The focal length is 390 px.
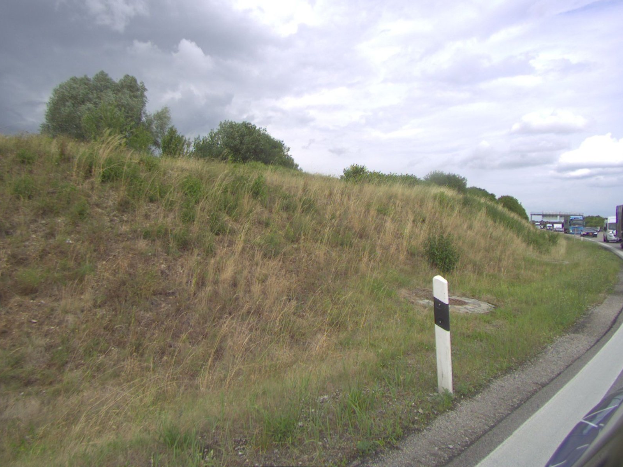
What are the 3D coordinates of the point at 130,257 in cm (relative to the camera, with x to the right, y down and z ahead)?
(-284, 36, 587)

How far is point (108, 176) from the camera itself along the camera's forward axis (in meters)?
7.39

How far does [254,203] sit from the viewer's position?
30.1ft

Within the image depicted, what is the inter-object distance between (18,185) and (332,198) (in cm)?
883

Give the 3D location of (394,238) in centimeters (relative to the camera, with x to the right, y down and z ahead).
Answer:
(257, 14, 1234)

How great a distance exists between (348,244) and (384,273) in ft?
4.59

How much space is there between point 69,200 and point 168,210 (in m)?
1.78

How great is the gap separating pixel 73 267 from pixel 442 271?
31.3 feet

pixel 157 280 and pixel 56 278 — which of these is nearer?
pixel 56 278

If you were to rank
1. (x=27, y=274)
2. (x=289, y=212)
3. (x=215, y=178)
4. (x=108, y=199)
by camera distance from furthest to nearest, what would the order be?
(x=289, y=212), (x=215, y=178), (x=108, y=199), (x=27, y=274)

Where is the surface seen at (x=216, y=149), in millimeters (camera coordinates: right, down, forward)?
(-12257, -10451, 48963)

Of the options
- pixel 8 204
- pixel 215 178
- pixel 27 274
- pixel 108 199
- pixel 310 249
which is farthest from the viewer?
pixel 215 178

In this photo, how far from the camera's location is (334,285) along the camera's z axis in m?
8.02

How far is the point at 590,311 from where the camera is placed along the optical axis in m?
7.84

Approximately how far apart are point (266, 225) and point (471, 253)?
946 centimetres

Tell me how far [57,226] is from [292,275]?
13.3ft

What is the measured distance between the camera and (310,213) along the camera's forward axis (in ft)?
34.0

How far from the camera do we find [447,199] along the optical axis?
914 inches

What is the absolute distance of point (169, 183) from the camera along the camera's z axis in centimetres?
802

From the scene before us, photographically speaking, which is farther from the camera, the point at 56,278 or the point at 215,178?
the point at 215,178

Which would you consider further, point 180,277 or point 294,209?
point 294,209

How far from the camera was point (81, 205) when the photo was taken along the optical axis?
634 cm

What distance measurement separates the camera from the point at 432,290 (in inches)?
364
